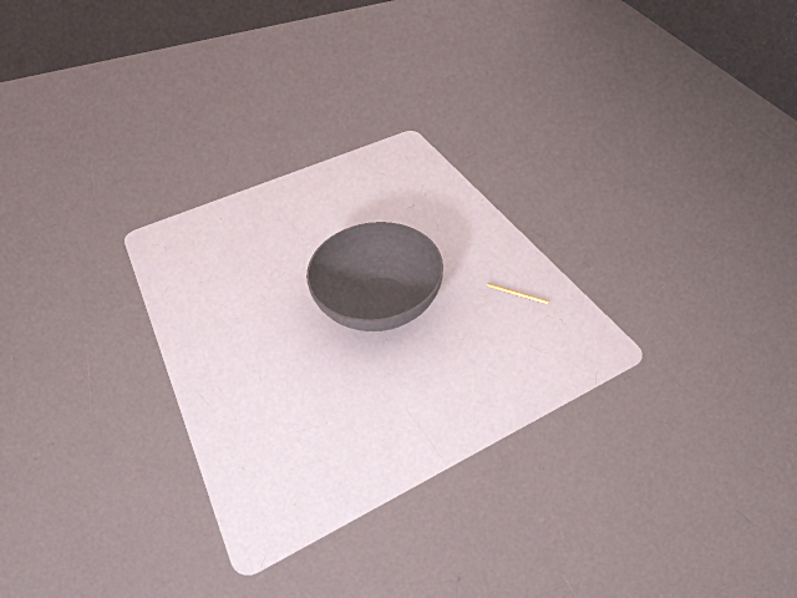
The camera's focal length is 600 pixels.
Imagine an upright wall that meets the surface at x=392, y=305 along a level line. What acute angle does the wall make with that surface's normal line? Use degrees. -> 0
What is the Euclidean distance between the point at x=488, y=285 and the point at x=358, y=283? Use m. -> 0.144
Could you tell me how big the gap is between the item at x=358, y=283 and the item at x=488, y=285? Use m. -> 0.060
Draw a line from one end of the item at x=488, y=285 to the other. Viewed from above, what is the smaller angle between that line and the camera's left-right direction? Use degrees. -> 26
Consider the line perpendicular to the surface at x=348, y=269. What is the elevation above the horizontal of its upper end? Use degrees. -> 49
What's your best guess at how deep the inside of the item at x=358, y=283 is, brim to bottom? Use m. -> 0.049
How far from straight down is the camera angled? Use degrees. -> 41
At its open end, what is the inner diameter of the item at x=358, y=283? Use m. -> 0.136
